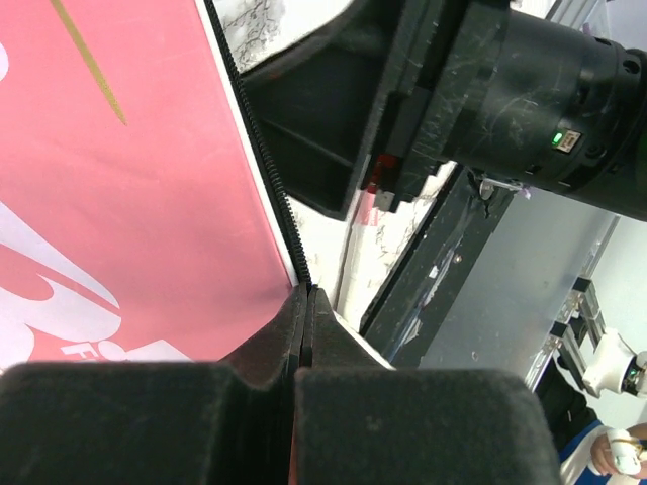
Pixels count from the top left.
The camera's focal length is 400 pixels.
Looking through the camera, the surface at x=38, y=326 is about 18.8 cm away.
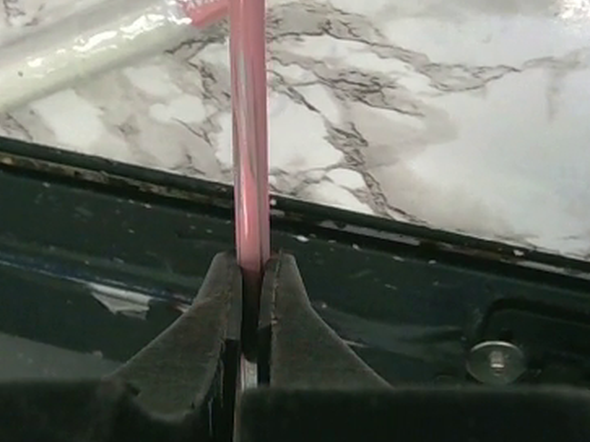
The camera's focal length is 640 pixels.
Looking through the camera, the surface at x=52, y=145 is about 31.4 cm away.
